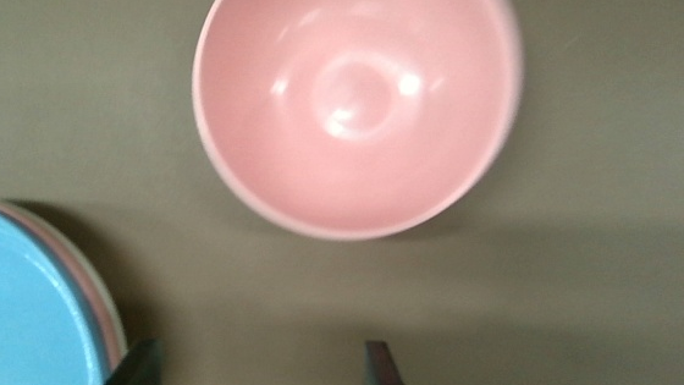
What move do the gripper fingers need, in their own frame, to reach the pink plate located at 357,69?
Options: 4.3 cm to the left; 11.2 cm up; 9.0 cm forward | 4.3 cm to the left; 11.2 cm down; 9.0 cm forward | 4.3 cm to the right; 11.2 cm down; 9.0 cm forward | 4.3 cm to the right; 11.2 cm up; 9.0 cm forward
4.3 cm to the right; 11.2 cm up; 9.0 cm forward
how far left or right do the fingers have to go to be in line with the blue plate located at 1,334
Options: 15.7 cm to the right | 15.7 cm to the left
15.7 cm to the left
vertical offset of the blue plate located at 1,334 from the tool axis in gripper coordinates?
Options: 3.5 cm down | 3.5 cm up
3.5 cm down
